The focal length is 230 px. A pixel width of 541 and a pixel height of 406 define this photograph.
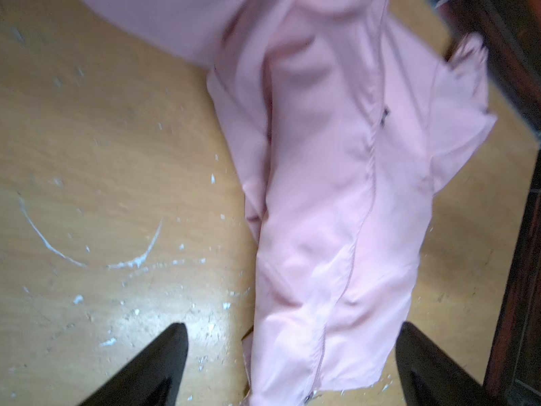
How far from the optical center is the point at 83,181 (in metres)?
0.206

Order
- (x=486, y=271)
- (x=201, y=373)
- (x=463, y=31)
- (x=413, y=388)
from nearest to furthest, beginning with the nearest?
(x=413, y=388) → (x=201, y=373) → (x=463, y=31) → (x=486, y=271)

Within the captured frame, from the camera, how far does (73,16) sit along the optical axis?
0.647ft

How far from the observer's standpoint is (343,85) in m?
0.193

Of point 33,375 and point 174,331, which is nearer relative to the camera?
point 174,331

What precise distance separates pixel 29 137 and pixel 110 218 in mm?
77

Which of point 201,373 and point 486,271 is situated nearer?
point 201,373

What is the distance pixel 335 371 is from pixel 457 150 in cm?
35.2

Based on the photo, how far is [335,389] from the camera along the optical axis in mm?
317

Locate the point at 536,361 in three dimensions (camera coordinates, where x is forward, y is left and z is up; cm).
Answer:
(47.3, -62.4, -34.8)

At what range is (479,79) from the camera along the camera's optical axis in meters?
0.335

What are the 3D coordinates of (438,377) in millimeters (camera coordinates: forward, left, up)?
(63, -50, -49)

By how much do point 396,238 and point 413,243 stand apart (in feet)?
0.115

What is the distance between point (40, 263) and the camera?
19.9 centimetres

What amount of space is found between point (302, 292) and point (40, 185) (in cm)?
23.0

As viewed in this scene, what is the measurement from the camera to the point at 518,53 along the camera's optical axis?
394mm

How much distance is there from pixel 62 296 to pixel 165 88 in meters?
0.190

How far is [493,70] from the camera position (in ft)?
1.460

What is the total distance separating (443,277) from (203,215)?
0.456m

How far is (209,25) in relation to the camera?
23.1 centimetres

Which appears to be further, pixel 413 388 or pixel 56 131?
pixel 56 131

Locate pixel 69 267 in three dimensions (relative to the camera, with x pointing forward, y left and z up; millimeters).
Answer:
(206, 168, -51)

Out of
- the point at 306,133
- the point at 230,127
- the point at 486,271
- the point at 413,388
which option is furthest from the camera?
the point at 486,271
